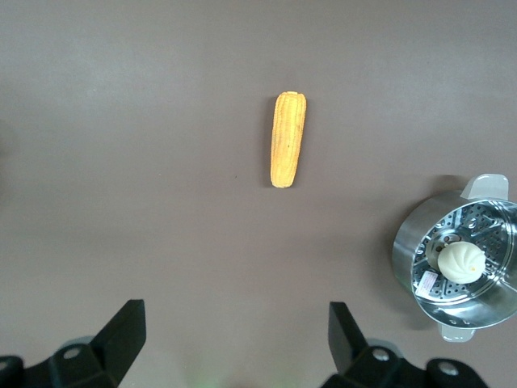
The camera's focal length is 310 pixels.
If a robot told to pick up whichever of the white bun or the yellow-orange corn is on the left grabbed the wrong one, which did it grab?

the white bun

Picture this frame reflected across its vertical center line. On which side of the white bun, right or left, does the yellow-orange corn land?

right

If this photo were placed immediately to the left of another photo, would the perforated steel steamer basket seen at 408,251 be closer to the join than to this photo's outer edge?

yes

